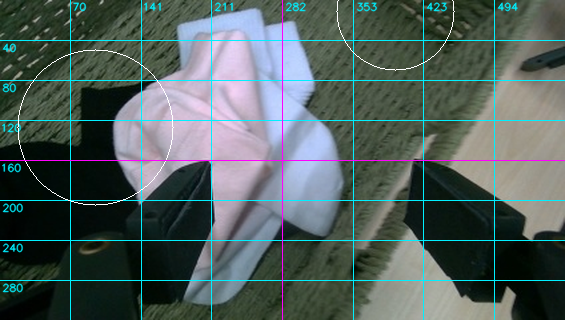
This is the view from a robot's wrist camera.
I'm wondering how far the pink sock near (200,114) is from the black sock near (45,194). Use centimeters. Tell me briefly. ~12 centimeters
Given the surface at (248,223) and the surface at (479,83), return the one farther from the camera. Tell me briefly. The surface at (248,223) is the farther one.
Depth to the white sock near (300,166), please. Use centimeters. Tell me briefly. About 22 centimeters.
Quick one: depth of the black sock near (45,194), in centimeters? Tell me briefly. That's 19 centimeters.
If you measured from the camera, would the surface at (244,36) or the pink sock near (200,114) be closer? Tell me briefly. Going with the pink sock near (200,114).
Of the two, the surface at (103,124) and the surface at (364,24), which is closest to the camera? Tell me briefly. The surface at (103,124) is nearer.
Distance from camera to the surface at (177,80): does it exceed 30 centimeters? no
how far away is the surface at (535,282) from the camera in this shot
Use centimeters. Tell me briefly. Approximately 6 centimeters.
